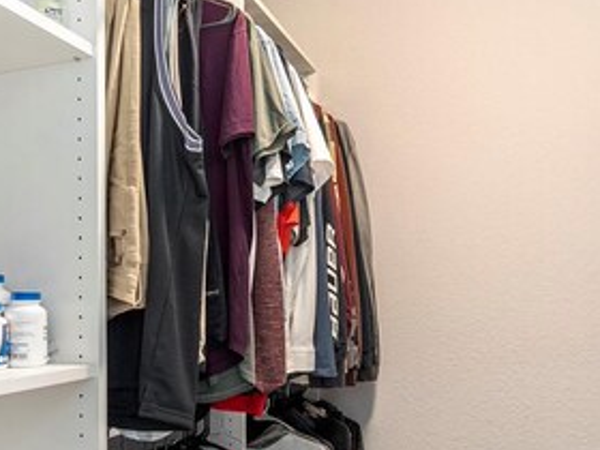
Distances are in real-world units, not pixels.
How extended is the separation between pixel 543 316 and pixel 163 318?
1480 mm

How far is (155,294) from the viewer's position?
37.7 inches

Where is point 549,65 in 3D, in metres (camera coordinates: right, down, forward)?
(0.80, -0.50, 2.13)

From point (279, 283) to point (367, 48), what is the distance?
1394mm

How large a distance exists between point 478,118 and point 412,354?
0.83 m

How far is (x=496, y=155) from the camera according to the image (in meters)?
2.14

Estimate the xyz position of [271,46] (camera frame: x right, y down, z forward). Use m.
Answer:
(-0.07, -0.37, 1.35)

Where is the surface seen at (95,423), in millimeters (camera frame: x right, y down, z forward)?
(-293, 284, 824)

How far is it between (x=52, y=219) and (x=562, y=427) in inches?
68.6

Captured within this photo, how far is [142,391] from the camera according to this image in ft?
3.02

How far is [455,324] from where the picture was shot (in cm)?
209

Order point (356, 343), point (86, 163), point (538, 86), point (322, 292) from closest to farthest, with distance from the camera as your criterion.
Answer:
point (86, 163)
point (322, 292)
point (356, 343)
point (538, 86)

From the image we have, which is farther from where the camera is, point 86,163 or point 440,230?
point 440,230

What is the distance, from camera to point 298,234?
1.45 m

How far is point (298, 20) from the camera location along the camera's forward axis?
8.03 feet

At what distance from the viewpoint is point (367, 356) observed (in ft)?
6.34

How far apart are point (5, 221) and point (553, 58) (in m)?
1.83

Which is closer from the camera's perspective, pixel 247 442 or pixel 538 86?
pixel 247 442

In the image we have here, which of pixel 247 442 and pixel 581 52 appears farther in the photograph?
pixel 581 52

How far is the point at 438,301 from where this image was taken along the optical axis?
212 centimetres

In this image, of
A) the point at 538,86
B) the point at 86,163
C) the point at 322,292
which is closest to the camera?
the point at 86,163

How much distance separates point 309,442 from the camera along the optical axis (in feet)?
5.43

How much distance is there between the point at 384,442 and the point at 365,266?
660mm
